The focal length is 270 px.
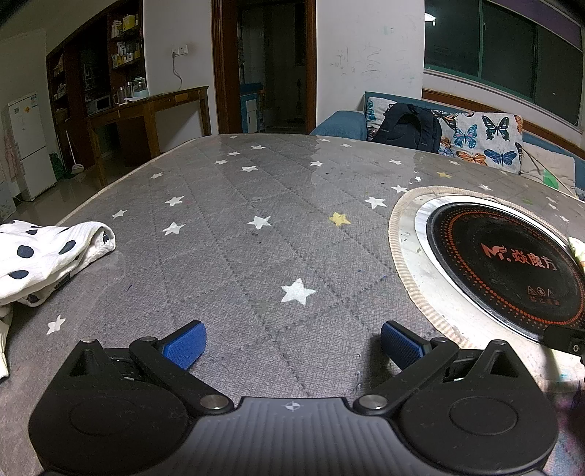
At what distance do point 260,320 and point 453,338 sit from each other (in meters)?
0.127

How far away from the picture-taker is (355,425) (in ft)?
0.169

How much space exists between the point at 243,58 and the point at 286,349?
4.253 metres

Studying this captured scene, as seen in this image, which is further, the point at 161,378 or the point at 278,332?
the point at 278,332

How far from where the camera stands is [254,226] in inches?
9.98

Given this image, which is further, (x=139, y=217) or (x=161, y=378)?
(x=139, y=217)

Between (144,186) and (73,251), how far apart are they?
205 millimetres

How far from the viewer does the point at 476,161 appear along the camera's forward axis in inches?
54.33

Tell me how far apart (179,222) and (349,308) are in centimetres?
19.5

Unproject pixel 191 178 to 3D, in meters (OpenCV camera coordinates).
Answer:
(-0.151, -0.119, 0.370)

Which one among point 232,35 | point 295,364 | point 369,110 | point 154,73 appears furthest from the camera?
point 154,73

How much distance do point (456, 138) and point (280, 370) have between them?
1.831 metres

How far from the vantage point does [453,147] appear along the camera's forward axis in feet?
4.662

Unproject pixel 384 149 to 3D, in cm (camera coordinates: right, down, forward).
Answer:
(17.2, -20.5, 46.5)

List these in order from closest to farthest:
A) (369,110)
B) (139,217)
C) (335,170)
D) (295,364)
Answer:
(295,364)
(139,217)
(335,170)
(369,110)

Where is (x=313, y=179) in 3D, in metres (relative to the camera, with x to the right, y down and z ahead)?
(0.026, -0.103, 0.344)

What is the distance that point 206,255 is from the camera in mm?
221

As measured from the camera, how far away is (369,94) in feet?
5.170

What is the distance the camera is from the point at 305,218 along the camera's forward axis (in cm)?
26.5

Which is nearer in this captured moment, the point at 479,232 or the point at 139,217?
the point at 479,232

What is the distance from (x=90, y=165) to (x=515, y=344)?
4.138m

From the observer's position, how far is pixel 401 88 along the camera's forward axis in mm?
1543

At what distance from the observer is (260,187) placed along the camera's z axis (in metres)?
0.326
